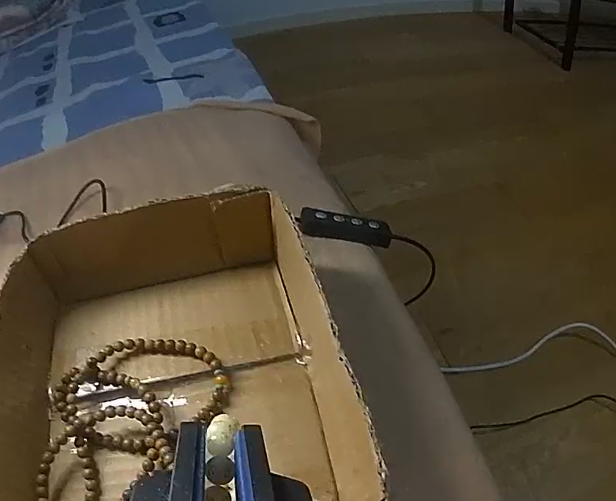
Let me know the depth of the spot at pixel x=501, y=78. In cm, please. 127.2cm, roughly.
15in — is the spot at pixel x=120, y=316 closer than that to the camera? Yes.
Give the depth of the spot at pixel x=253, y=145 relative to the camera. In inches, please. 17.6in.
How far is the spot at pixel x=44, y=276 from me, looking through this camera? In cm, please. Maybe 28.2cm.
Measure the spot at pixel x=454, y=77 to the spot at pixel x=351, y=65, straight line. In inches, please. Around 11.6in.
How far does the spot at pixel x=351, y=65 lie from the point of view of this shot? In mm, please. It's about 1329mm away.
